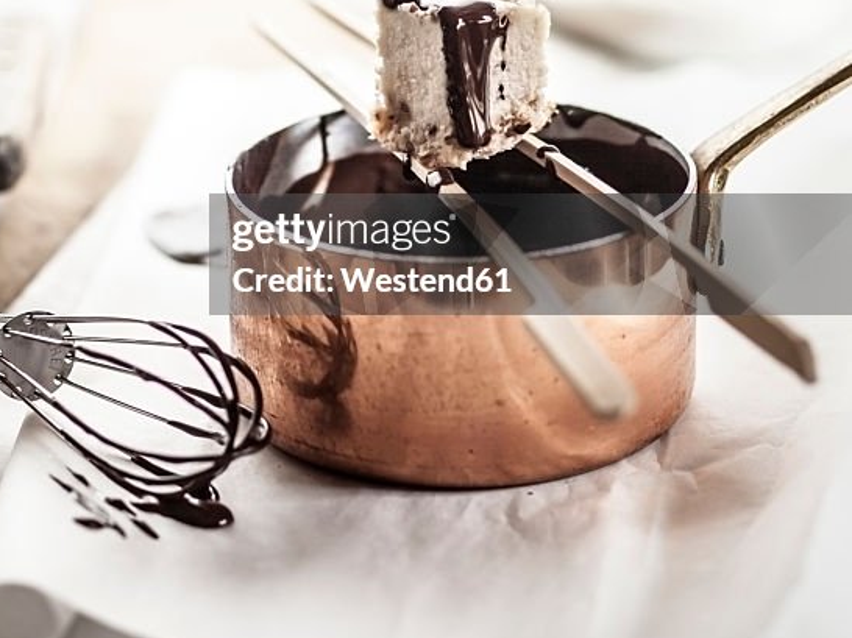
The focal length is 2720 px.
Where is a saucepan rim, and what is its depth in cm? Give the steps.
Location: (482, 256)
Endpoints: (225, 192), (695, 192)
Size in pixels = 695 - 225 = 470 px
Physical size ≈ 12.0 cm
Depth = focal length * physical size / size in pixels = 2720 * 12.0 / 470 = 69.4 cm
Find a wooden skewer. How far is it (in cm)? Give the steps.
Location: (649, 226)
Endpoints: (309, 0), (816, 375)
Size in pixels = sqrt((816 - 309)^2 + (375 - 0)^2) = 631 px
Physical size ≈ 14.9 cm
Depth = focal length * physical size / size in pixels = 2720 * 14.9 / 631 = 64.2 cm
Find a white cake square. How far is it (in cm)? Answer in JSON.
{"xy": [461, 72], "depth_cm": 73.0}
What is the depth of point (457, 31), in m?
0.727
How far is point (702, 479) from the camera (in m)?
0.718
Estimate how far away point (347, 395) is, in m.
0.712
